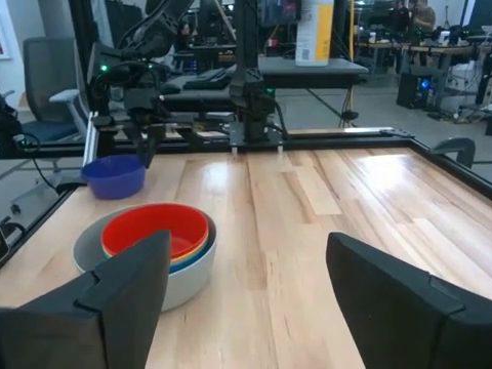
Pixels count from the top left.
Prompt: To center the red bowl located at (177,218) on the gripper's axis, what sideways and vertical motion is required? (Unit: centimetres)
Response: Left by 6.8 centimetres; down by 12.7 centimetres

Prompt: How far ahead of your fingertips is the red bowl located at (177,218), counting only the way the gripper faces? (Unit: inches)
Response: 11.0 inches

